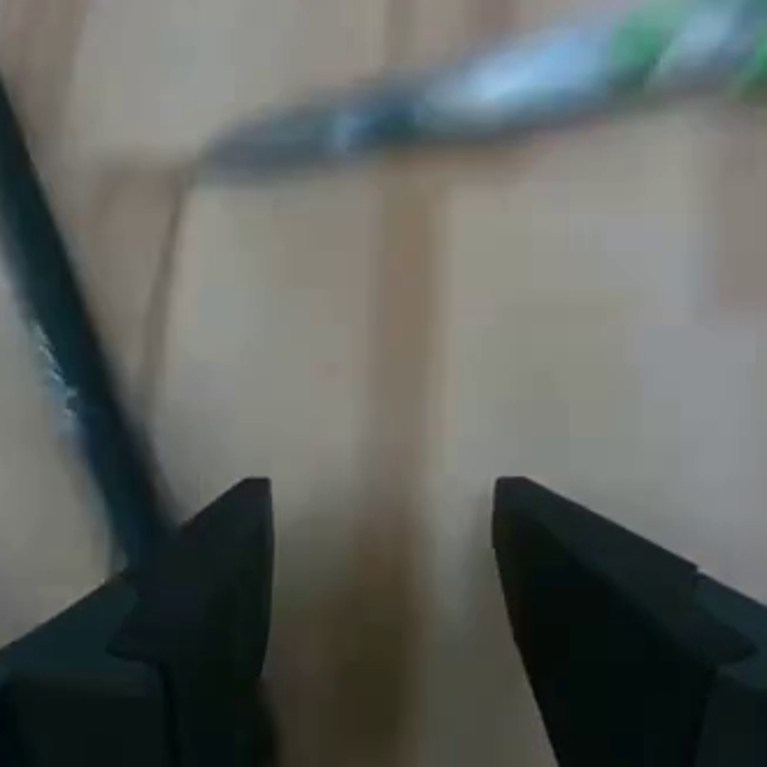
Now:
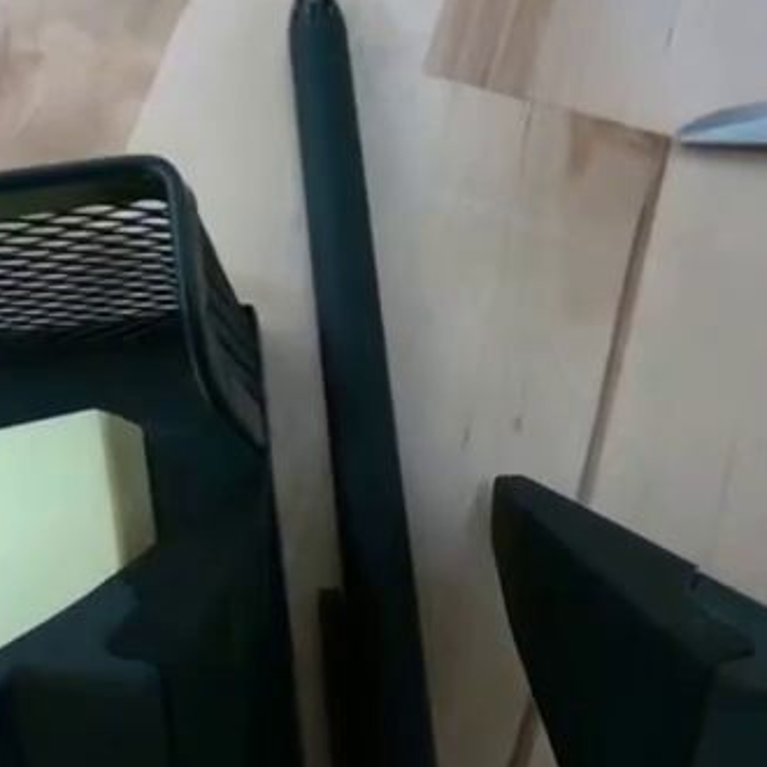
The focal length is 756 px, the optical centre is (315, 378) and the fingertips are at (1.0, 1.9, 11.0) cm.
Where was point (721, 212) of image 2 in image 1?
[245, 233]
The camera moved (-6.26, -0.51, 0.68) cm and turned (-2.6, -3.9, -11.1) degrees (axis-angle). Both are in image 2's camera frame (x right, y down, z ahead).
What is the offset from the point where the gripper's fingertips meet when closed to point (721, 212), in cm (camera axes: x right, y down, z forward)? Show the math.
Match in image 1: (245, 233)
Lens distortion: small
Without the rotation = (245, 233) rotated by (2.6, 3.9, 11.1) degrees = (329, 192)
Parallax in x = 329 - 721 = -392 px
Pixels from centre = 329 - 315 = 14 px
Depth = (focal length * move right - pixels from centre * move ahead) / parallax = (756 * (-6.26) - 14 * 0.68) / (-392) = (-4732.56 - 9.52) / (-392) = -4742.08 / (-392) = 12.1 cm
Right of the camera = (x - centre x) * depth / focal length = (721 - 315) * 12.1 / 756 = 6.5 cm
Down from the camera = (y - centre y) * depth / focal length = (212 - 378) * 12.1 / 756 = -2.7 cm
Offset = (right, down, depth) - fingertips = (6.5, -2.7, 12.1) - (1.0, 1.9, 11.0) = (5.5, -4.6, 1.1) cm
Between the fingers? no
